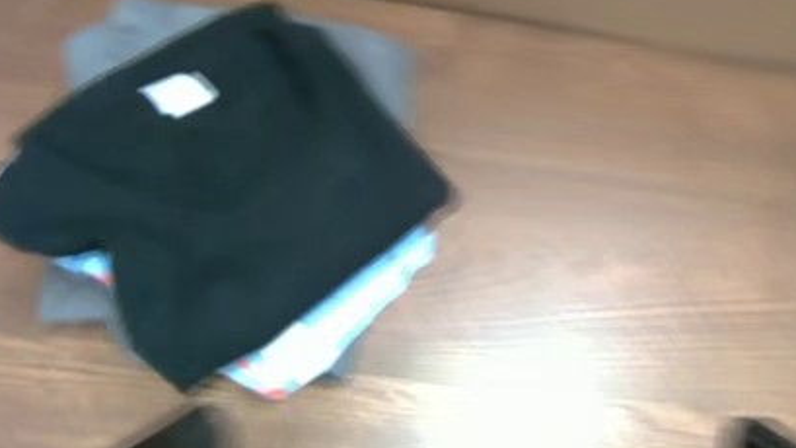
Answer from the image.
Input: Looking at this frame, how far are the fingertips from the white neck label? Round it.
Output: about 15 inches
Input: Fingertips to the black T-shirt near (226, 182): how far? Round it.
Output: about 14 inches
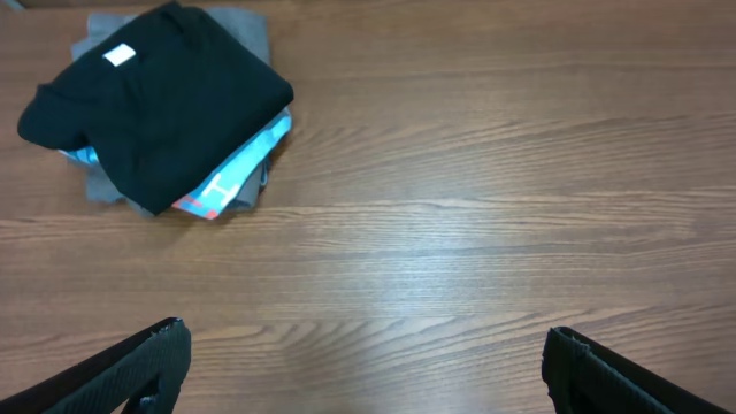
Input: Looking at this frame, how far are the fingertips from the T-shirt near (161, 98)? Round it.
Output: about 17 inches
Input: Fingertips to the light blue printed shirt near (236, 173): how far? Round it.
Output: about 16 inches
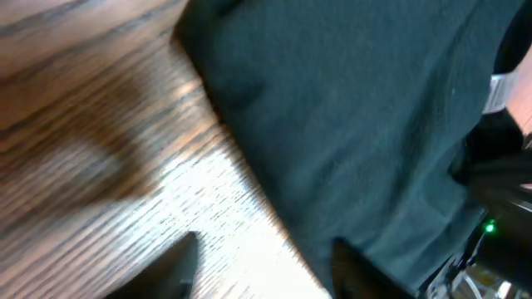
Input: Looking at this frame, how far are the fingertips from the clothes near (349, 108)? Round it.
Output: about 3 inches
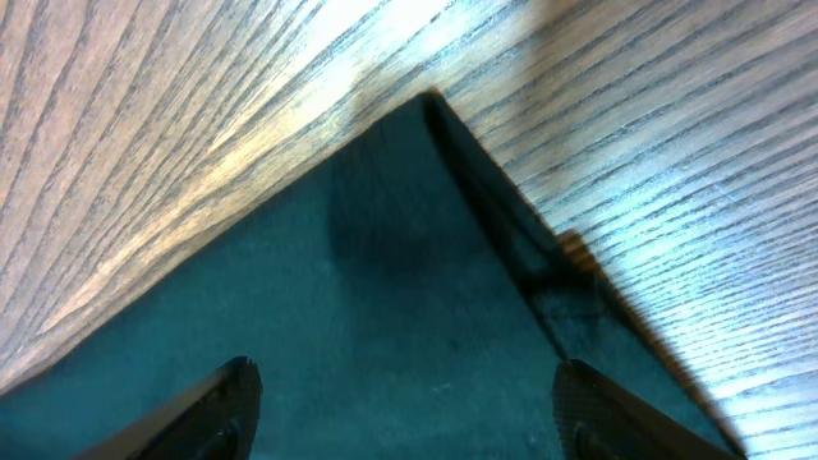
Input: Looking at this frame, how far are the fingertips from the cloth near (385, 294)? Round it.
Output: about 2 inches
